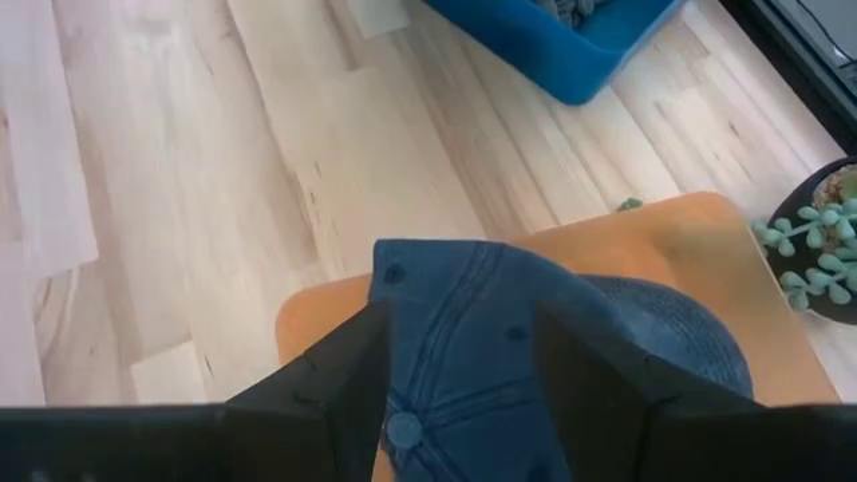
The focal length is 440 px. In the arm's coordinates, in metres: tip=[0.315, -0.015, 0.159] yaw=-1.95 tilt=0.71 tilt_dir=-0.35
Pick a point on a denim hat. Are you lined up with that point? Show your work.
Denim hat: pixel (445, 352)
Going straight down, the gripper lands at: (455, 356)
Offset right in the image: about -0.005 m
Offset up in the image: about 0.001 m
Image right, in the arm's axes = (cos(yaw), sin(yaw)) = (cos(-1.95), sin(-1.95)) = (-0.370, -0.929)
Image up, in the arm's axes = (-sin(yaw), cos(yaw)) = (0.929, -0.370)
Move = offset right * image right + offset up * image up = -0.005 * (-0.370, -0.929) + 0.001 * (0.929, -0.370) = (0.003, 0.004) m
Goal = tip + move = (0.315, -0.015) + (0.003, 0.004) = (0.318, -0.011) m
Distance to move = sqrt(0.003^2 + 0.004^2) = 0.005 m
Lined up (within 0.02 m)? 0.005 < 0.02, so yes
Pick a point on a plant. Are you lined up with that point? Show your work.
Plant: pixel (828, 229)
Going straight down, the gripper lands at: (455, 356)
Offset right in the image: about 0.199 m
Offset up in the image: about 0.068 m
Image right, in the arm's axes = (cos(yaw), sin(yaw)) = (cos(-1.95), sin(-1.95)) = (-0.370, -0.929)
Image up, in the arm's axes = (-sin(yaw), cos(yaw)) = (0.929, -0.370)
Move = offset right * image right + offset up * image up = 0.199 * (-0.370, -0.929) + 0.068 * (0.929, -0.370) = (-0.010, -0.210) m
Goal = tip + move = (0.315, -0.015) + (-0.010, -0.210) = (0.305, -0.225) m
Distance to move = sqrt((-0.010)^2 + (-0.210)^2) = 0.210 m
Lined up (within 0.02 m)? 0.210 >= 0.02, so no
